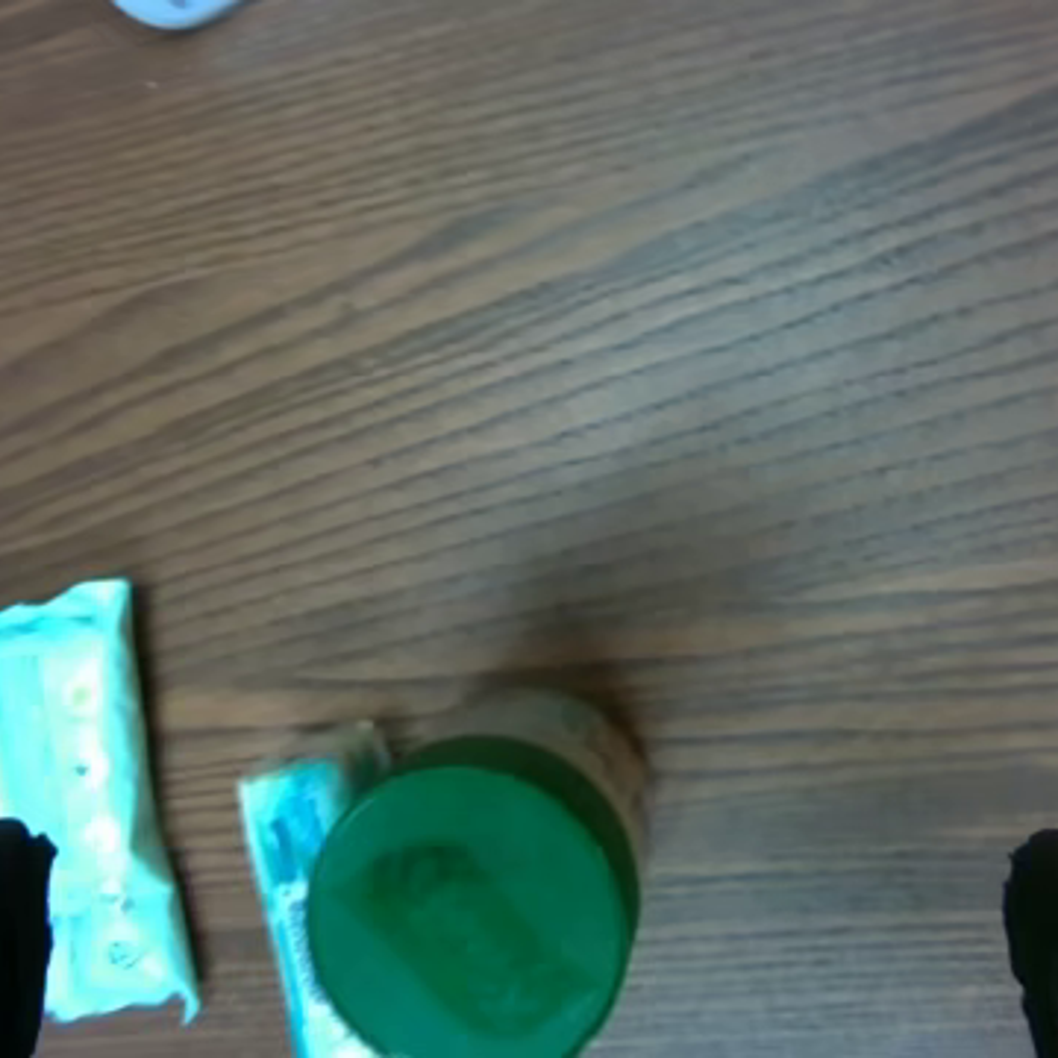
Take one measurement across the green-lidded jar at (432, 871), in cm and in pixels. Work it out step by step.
Physical size ≈ 6.4 cm
Endpoints: (314, 866), (637, 882)
Apparent size = sqrt((637 - 314)^2 + (882 - 866)^2) = 323 px
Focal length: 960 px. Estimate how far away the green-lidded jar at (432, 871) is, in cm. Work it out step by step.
Depth = focal length * physical size / apparent size = 960 * 6.4 / 323 = 19.0 cm
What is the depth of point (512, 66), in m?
0.265
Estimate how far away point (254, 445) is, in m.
0.279
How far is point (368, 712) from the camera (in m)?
0.275
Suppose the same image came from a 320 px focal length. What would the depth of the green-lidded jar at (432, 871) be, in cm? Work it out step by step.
Depth = focal length * physical size / apparent size = 320 * 6.4 / 323 = 6.3 cm
